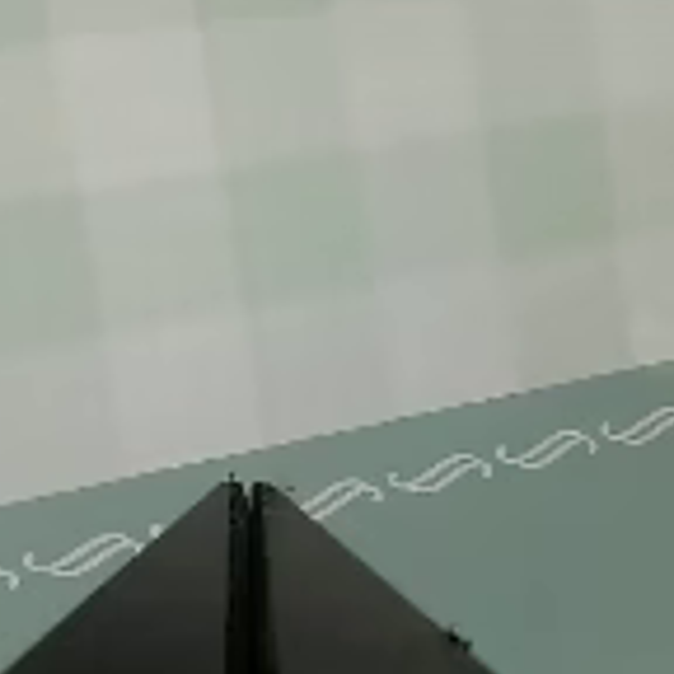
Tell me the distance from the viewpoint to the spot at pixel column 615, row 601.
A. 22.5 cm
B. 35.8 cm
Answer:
B
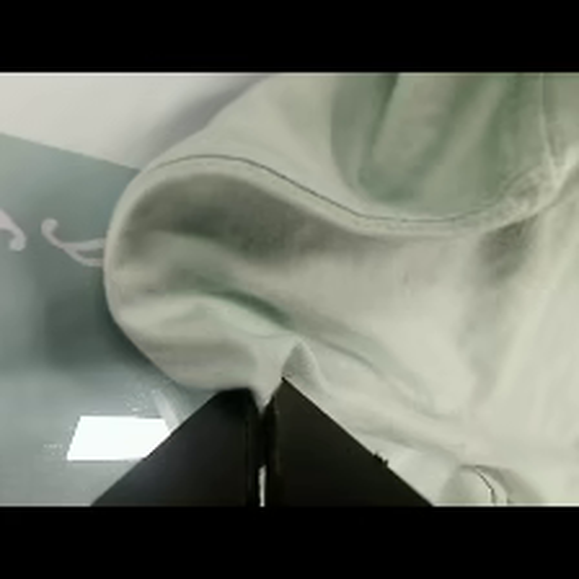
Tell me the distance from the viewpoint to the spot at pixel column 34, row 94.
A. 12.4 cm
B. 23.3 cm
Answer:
A
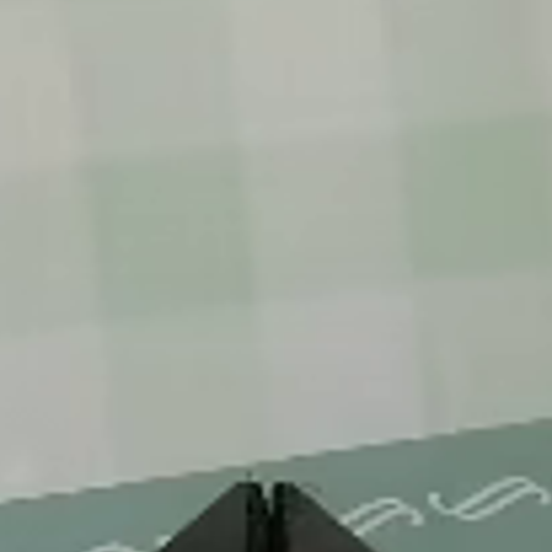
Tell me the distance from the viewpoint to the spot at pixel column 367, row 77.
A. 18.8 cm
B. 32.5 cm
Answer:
B
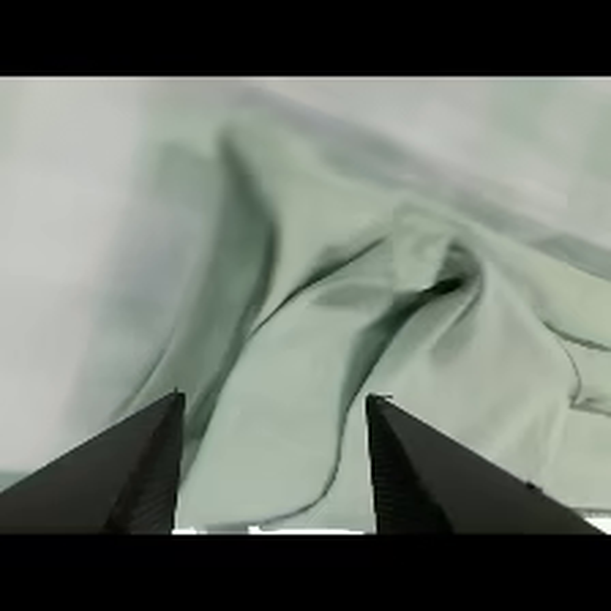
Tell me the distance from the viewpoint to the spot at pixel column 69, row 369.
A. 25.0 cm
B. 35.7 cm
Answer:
A
